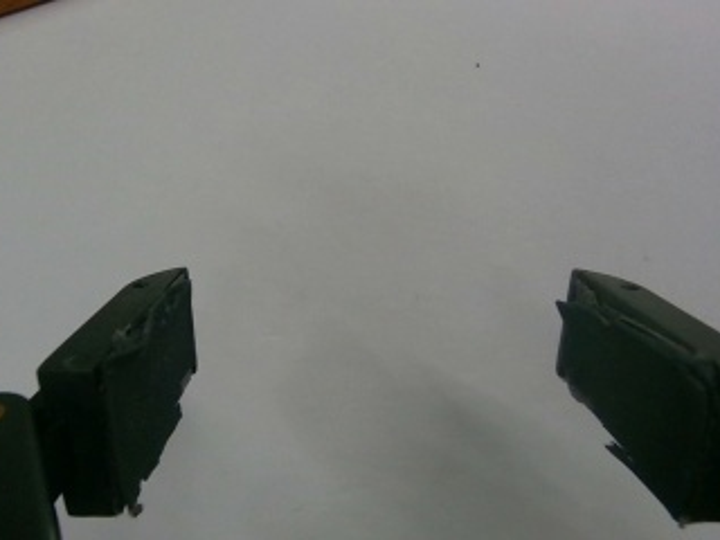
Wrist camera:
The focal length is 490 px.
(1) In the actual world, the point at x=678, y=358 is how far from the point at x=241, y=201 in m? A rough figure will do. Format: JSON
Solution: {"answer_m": 0.13}
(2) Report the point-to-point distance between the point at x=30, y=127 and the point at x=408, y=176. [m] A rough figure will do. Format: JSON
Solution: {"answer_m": 0.14}
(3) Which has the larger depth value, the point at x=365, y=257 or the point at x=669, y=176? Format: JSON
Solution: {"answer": "point at x=669, y=176"}
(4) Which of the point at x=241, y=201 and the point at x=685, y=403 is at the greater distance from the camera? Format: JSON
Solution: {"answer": "point at x=241, y=201"}
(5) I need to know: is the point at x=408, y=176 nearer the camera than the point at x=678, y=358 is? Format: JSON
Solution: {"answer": false}
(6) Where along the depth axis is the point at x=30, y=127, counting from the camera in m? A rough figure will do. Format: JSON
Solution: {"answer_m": 0.18}
